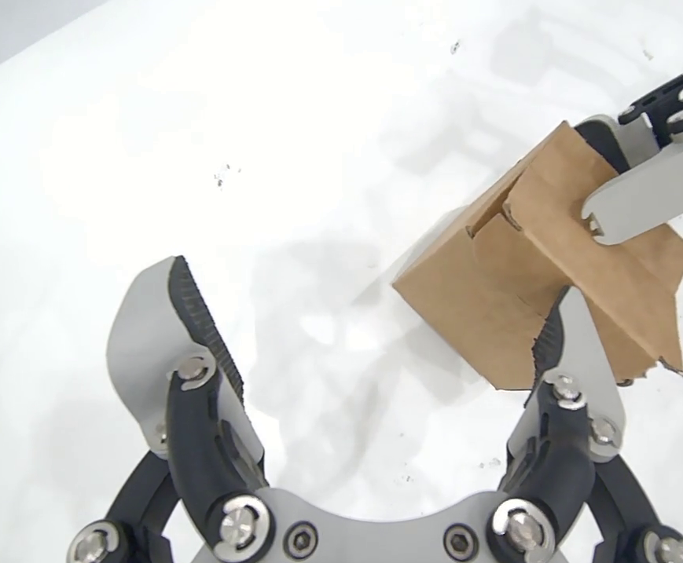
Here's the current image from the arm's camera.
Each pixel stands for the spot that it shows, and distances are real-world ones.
[request] Straight-line distance, the spot at x=487, y=158 to the spot at x=328, y=259?
[reply] about 12.1 cm
[request] In this picture, how far from the camera is the spot at x=328, y=259?
[reply] about 21.2 cm
[request] Do you think the spot at x=386, y=62 or the spot at x=563, y=349 is closer to the camera?
[reply] the spot at x=563, y=349
